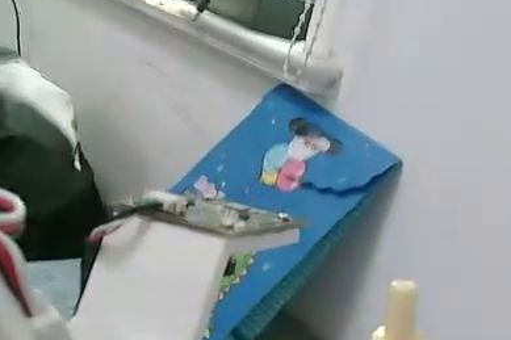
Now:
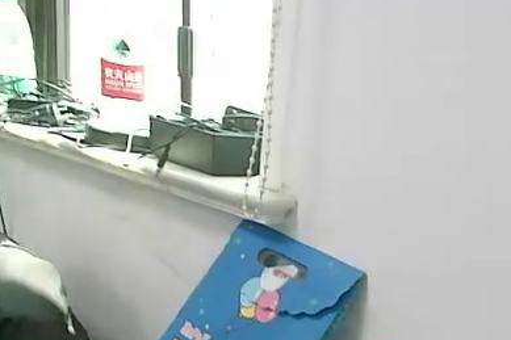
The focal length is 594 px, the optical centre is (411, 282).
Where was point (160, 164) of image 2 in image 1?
[200, 9]
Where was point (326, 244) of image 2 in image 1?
[365, 123]
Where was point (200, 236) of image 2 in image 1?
[229, 94]
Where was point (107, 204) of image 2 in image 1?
[134, 42]
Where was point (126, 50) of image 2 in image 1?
out of view
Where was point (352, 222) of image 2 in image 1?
[399, 104]
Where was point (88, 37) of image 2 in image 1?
out of view
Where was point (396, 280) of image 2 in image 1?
[433, 173]
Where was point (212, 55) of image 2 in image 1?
out of view
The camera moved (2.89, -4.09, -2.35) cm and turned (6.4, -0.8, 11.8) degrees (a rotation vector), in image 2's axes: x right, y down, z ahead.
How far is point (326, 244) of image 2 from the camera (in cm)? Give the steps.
Same point in image 1: (365, 123)
Lens distortion: small
With the camera's turn undone = (365, 123) rotated by (-6.4, 0.8, -11.8) degrees = (350, 204)
Disparity in y = 204 − 244 = -40 px
Pixels from centre = 204 − 282 = -78 px
Depth = (focal length × move down − pixels from centre × move ahead) ÷ disparity = (594 × (-4.09) − (-78) × (-2.35)) ÷ (-40) = (-2429.46 − 183.3) ÷ (-40) = -2612.76 ÷ (-40) = 65.3 cm
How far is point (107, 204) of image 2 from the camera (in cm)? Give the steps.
Same point in image 1: (134, 42)
Lens distortion: small
With the camera's turn undone = (134, 42) rotated by (-6.4, 0.8, -11.8) degrees = (118, 175)
Disparity in y = 175 − 204 = -29 px
Pixels from centre = 175 − 282 = -107 px
Depth = (focal length × move down − pixels from centre × move ahead) ÷ disparity = (594 × (-4.09) − (-107) × (-2.35)) ÷ (-29) = (-2429.46 − 251.45) ÷ (-29) = -2680.91 ÷ (-29) = 92.4 cm
